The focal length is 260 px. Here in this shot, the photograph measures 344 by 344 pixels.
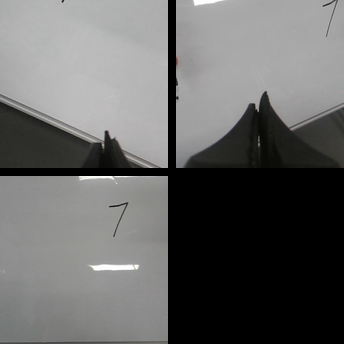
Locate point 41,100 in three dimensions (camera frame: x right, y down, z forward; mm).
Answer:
(-82, 32, 503)

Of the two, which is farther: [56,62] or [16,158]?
[16,158]

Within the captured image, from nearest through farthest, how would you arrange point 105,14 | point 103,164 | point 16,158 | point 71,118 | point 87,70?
point 103,164, point 105,14, point 87,70, point 71,118, point 16,158

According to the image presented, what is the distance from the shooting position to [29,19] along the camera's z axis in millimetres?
449

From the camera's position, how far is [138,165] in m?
0.511

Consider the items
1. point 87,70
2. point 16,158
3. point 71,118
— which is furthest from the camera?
point 16,158

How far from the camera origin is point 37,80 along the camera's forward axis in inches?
19.25

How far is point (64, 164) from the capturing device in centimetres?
100.8

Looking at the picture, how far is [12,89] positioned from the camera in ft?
1.682

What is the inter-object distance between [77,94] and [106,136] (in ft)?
1.093

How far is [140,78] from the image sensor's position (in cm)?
41.5

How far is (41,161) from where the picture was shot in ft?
3.307

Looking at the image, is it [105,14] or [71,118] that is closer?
[105,14]

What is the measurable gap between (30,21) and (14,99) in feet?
0.520

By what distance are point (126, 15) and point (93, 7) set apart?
0.053 metres

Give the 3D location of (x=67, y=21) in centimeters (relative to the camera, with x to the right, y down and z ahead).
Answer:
(-2.6, -10.1, 42.1)

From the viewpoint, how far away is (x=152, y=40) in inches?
15.02

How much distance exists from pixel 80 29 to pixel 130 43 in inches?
3.35

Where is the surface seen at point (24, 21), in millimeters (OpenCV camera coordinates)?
(-100, -106, 454)

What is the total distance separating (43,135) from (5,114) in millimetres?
170

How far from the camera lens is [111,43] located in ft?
1.342

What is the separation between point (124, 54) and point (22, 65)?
0.194 m

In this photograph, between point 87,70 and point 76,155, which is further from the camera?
point 76,155
